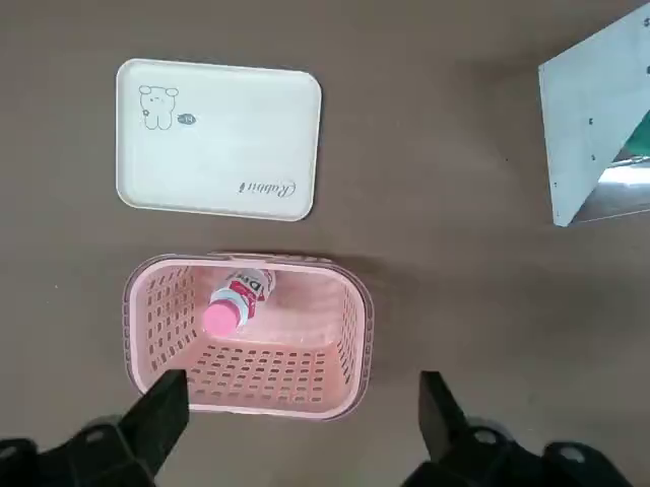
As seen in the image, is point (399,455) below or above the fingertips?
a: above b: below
b
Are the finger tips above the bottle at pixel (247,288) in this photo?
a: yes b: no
b
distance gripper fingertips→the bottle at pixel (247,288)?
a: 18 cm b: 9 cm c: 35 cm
c
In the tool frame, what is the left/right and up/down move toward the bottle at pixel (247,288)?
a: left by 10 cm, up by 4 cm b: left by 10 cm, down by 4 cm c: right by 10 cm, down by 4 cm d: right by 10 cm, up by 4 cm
b
